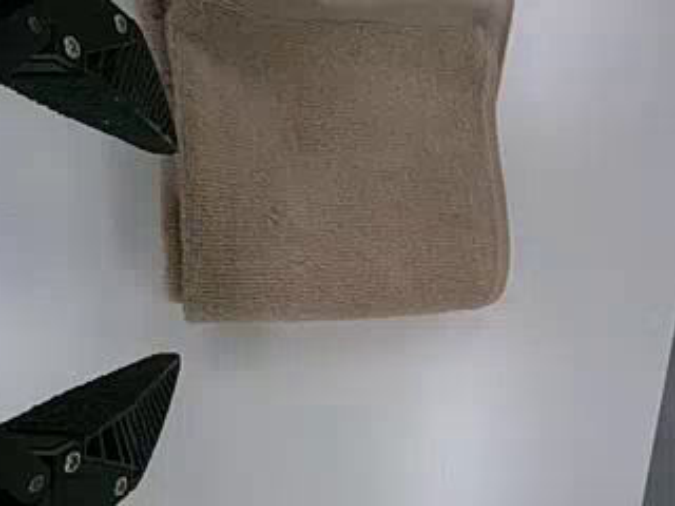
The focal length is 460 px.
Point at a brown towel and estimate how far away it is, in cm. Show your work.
Pixel: (334, 222)
Opposite edges: (174, 160), (498, 160)
Apparent size = 498 − 174 = 324 px
Actual size ≈ 17.9 cm
Distance from the camera = focal length × actual size / apparent size = 460 × 17.9 / 324 = 25.4 cm
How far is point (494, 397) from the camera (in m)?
0.309
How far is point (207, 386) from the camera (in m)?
0.246
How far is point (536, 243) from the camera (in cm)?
31.8
